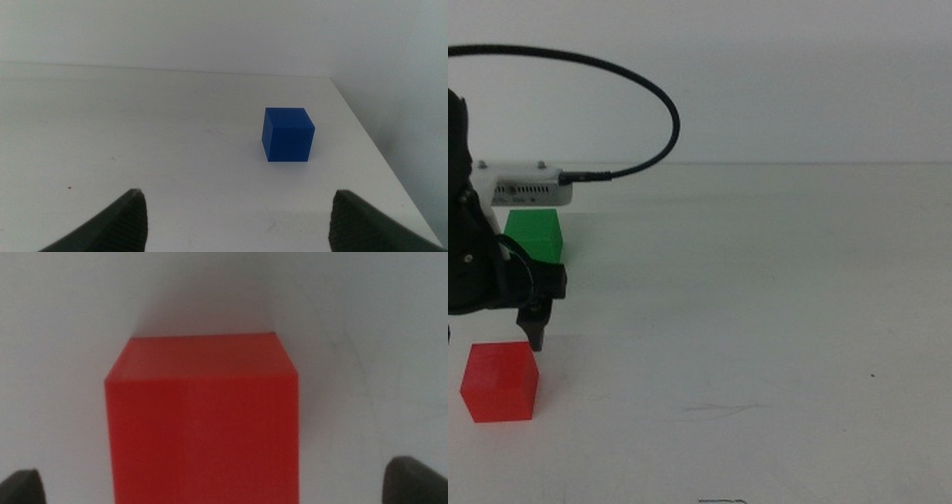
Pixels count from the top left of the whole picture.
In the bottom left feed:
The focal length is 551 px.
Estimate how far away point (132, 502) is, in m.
0.147
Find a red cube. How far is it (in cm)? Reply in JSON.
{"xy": [202, 445], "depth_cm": 14.4}
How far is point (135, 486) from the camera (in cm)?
14.6
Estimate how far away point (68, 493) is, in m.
0.198
